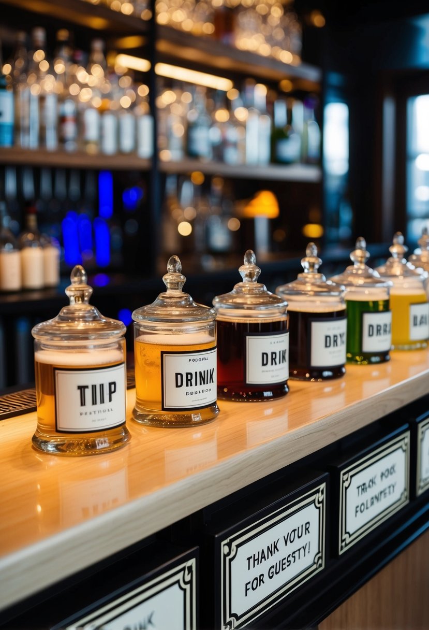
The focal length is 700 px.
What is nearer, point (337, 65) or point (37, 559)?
point (37, 559)

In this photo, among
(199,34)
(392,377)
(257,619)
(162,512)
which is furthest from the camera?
(199,34)

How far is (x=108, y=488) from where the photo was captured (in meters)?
0.65

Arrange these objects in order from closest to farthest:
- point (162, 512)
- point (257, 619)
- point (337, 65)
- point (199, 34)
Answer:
1. point (162, 512)
2. point (257, 619)
3. point (199, 34)
4. point (337, 65)

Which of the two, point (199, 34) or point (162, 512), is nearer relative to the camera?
point (162, 512)

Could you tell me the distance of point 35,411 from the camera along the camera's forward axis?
37.1 inches

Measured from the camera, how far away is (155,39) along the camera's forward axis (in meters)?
2.63

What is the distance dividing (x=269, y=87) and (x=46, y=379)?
3220 mm

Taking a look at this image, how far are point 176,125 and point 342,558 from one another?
231cm

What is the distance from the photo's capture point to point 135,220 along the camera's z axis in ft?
9.55

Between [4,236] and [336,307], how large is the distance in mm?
1540

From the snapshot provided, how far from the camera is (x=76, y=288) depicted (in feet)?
2.59

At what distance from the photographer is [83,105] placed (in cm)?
251

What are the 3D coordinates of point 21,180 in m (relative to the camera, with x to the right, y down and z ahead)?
(-0.73, -0.51, 2.63)

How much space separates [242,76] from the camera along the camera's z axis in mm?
3461

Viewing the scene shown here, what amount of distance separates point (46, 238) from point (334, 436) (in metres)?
1.82

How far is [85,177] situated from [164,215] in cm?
47

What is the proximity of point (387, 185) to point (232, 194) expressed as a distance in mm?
1288

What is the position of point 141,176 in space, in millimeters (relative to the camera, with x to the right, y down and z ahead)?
(-291, -549, 2770)

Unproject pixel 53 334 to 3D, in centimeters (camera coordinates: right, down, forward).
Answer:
(-17, 2, 75)

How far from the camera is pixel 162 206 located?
325cm

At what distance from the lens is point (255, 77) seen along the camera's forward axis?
3.53m

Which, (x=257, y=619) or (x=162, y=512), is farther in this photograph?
(x=257, y=619)
